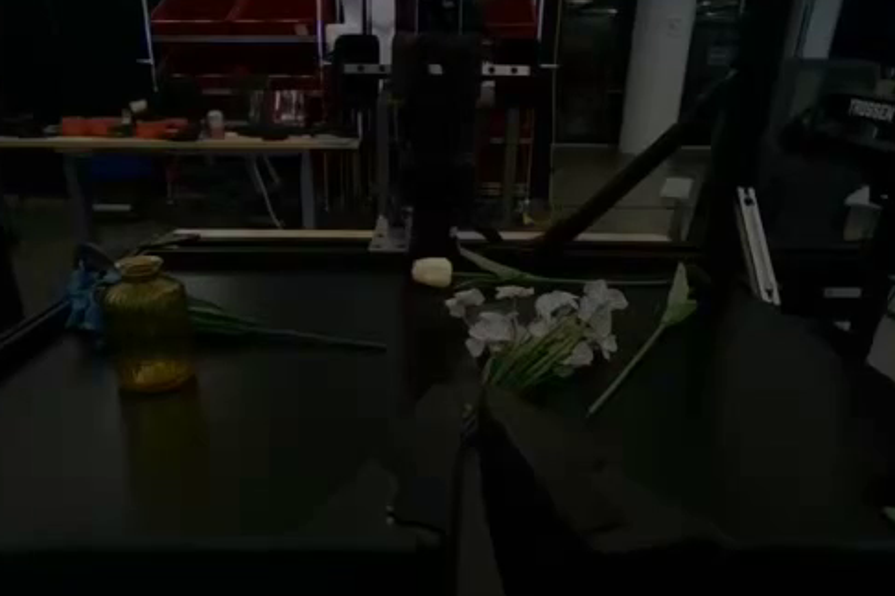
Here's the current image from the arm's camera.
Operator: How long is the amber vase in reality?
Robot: 104 mm
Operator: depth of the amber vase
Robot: 442 mm
